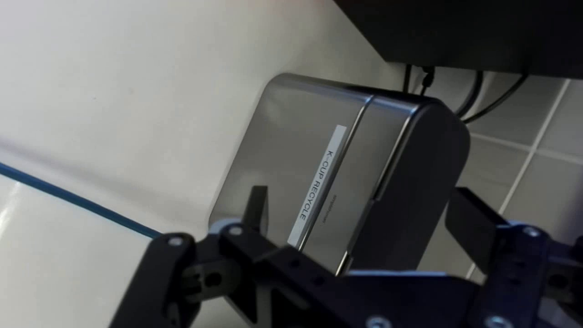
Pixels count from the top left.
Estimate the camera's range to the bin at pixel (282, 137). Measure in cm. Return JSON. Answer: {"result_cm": 36.2}
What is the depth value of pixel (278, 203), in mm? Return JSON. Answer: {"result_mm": 336}
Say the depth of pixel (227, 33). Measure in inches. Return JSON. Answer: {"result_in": 14.6}
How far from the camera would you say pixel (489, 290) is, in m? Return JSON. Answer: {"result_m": 0.080}
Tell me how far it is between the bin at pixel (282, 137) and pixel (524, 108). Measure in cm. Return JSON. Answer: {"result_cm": 36.9}
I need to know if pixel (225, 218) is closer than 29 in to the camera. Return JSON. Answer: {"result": true}
